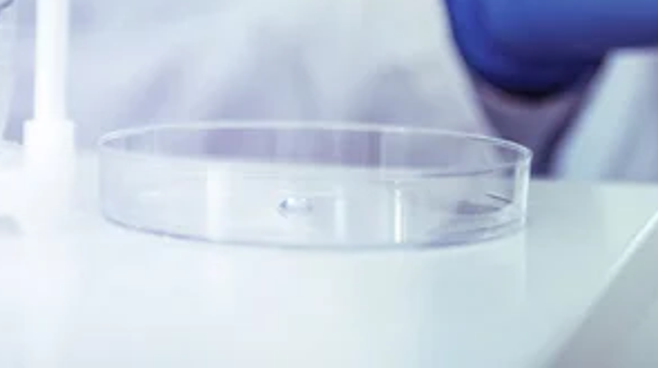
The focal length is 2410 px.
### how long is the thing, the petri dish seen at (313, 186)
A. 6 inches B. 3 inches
B

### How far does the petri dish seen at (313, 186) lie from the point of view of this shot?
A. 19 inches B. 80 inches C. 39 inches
A

